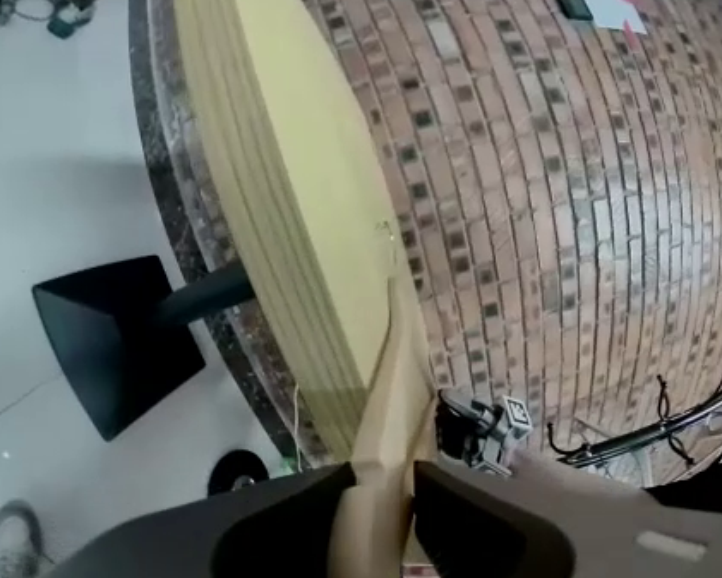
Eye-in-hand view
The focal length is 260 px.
| depth of pixel [487, 391] | 0.73 m. |
| nearer of pixel [352, 398] and pixel [522, 325] | Pixel [352, 398]. |
| sensor-to-pixel [422, 146] distance | 0.62 m. |
| camera depth of pixel [469, 156] | 0.60 m. |
| pixel [273, 158] vs pixel [462, 252] nearer camera | Pixel [273, 158]. |
